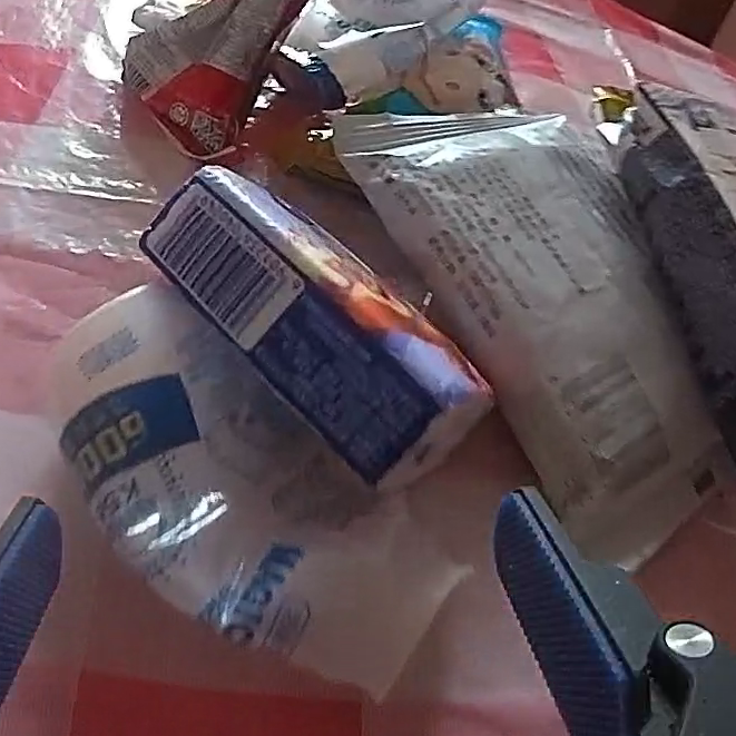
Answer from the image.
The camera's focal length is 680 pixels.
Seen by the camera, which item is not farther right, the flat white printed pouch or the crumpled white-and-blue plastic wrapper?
The crumpled white-and-blue plastic wrapper
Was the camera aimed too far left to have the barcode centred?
No
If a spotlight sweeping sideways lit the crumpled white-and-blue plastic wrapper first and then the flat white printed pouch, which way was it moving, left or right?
Right
